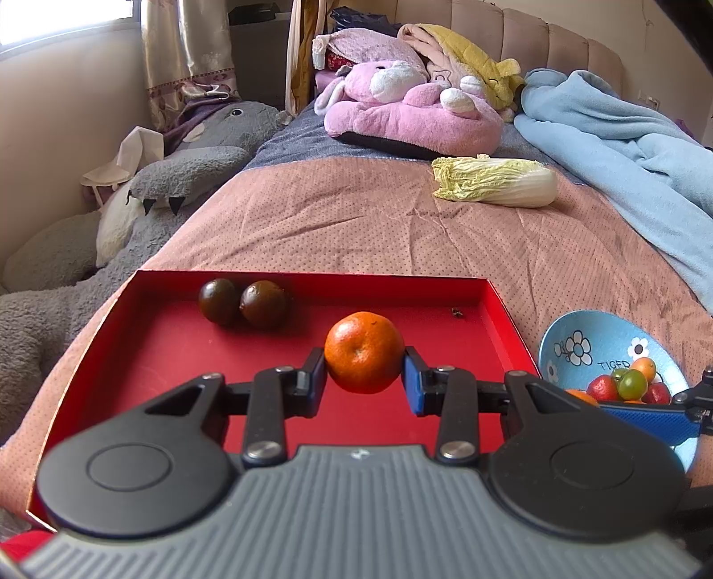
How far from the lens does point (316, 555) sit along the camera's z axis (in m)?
0.04

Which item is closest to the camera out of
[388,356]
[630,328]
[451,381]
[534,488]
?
[534,488]

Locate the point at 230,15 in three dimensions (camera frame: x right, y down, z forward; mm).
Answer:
(-654, -1285, 1169)

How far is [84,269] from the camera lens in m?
0.66

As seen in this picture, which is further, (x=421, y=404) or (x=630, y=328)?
(x=630, y=328)

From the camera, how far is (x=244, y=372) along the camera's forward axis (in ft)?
0.75

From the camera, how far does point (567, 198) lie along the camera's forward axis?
501 millimetres

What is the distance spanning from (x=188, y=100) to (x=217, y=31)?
332mm

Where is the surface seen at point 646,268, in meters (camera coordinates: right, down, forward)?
(0.455, -0.009, 0.384)

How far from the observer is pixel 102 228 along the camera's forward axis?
705 millimetres

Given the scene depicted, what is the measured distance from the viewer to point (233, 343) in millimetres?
247

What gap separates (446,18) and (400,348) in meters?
1.96

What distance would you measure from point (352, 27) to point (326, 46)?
1.140ft

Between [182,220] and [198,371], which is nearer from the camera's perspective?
[198,371]

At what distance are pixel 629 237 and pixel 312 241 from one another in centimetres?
53.0

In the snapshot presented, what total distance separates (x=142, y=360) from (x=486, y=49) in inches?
79.25

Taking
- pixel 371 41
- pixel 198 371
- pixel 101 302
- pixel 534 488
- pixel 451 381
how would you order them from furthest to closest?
pixel 371 41 → pixel 101 302 → pixel 198 371 → pixel 451 381 → pixel 534 488

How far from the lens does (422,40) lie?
1077mm

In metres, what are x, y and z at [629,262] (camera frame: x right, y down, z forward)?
(0.424, -0.018, 0.399)

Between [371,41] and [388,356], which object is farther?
[371,41]

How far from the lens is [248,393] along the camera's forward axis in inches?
3.69

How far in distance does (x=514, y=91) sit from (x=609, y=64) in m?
1.25

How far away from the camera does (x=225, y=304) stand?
0.805 feet
